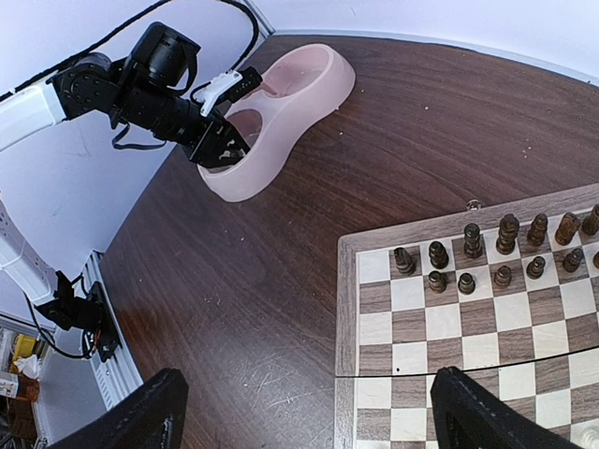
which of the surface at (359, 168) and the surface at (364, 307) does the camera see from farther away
surface at (359, 168)
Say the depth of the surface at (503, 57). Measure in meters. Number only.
0.346
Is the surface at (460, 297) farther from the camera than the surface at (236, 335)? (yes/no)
no
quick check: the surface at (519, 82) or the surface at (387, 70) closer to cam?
surface at (519, 82)
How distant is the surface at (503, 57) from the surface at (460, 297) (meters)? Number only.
0.346
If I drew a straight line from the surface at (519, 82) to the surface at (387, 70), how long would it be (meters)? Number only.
0.200
